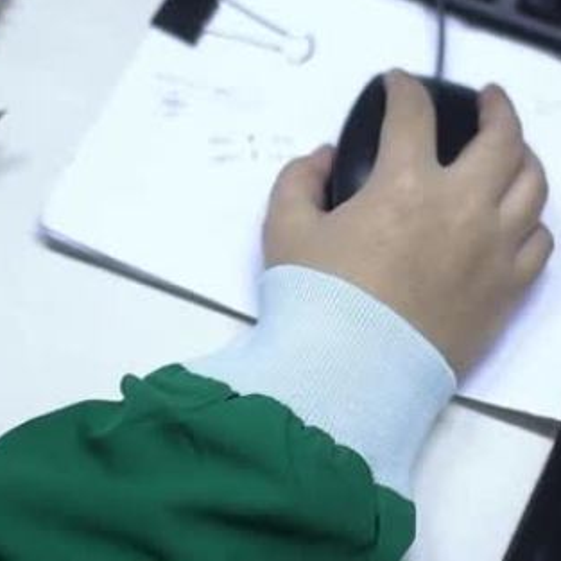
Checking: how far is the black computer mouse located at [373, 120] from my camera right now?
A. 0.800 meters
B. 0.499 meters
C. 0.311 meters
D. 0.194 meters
A.
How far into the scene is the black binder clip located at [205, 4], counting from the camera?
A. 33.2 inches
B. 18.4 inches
A.
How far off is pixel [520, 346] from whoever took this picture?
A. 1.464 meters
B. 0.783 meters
B.
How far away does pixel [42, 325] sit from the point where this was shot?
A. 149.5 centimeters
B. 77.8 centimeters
B.
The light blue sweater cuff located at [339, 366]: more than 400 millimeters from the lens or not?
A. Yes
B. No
A.
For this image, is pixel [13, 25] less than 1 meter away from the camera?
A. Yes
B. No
A.
